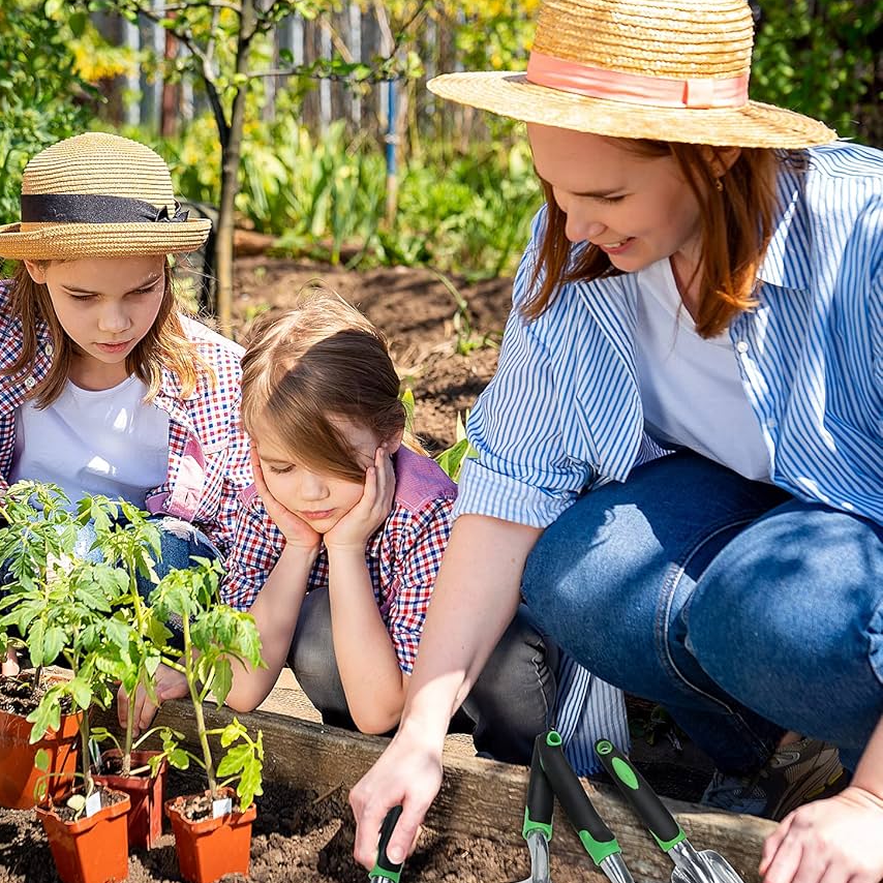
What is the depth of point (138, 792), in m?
1.717
